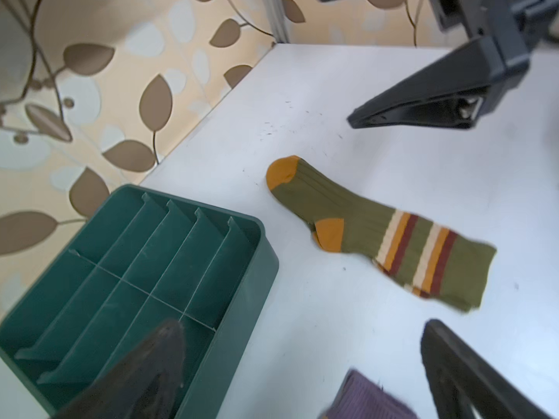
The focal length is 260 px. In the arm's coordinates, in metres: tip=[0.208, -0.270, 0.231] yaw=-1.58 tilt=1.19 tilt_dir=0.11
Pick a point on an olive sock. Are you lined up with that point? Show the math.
Olive sock: pixel (433, 262)
Where the gripper would land if lowered straight down: (365, 390)
Error right in the picture ~ 0.096 m
Error up in the picture ~ 0.110 m
Picture right, in the arm's axes = (cos(yaw), sin(yaw)) = (cos(-1.58), sin(-1.58)) = (-0.009, -1.000)
Picture up, in the arm's axes = (-sin(yaw), cos(yaw)) = (1.000, -0.009)
Move = error right * picture right + error up * picture up = 0.096 * (-0.009, -1.000) + 0.110 * (1.000, -0.009) = (0.109, -0.097) m
New position = tip + move = (0.208, -0.270) + (0.109, -0.097) = (0.317, -0.367) m
Distance to move = sqrt(0.109**2 + (-0.097)**2) = 0.146 m
Lined up (within 0.02 m)? 0.146 >= 0.02, so no
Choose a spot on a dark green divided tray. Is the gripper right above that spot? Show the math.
Dark green divided tray: pixel (176, 271)
Where the gripper would land if lowered straight down: (365, 390)
Error right in the picture ~ -0.216 m
Error up in the picture ~ 0.118 m
Picture right, in the arm's axes = (cos(yaw), sin(yaw)) = (cos(-1.58), sin(-1.58)) = (-0.009, -1.000)
Picture up, in the arm's axes = (-sin(yaw), cos(yaw)) = (1.000, -0.009)
Move = error right * picture right + error up * picture up = -0.216 * (-0.009, -1.000) + 0.118 * (1.000, -0.009) = (0.120, 0.215) m
New position = tip + move = (0.208, -0.270) + (0.120, 0.215) = (0.328, -0.055) m
Distance to move = sqrt(0.120**2 + 0.215**2) = 0.246 m
Lined up (within 0.02 m)? 0.246 >= 0.02, so no
